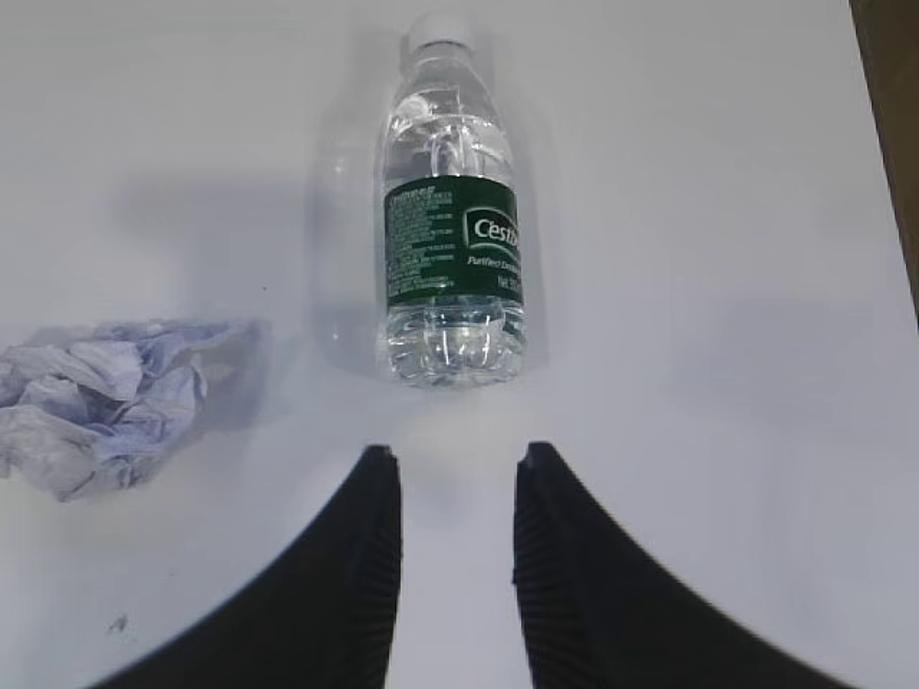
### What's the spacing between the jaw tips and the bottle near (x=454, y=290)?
Around 0.167 m.

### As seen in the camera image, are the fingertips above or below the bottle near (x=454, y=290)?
Below.

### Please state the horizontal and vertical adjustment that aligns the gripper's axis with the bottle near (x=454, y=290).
Right 0.002 m, then down 0.035 m.

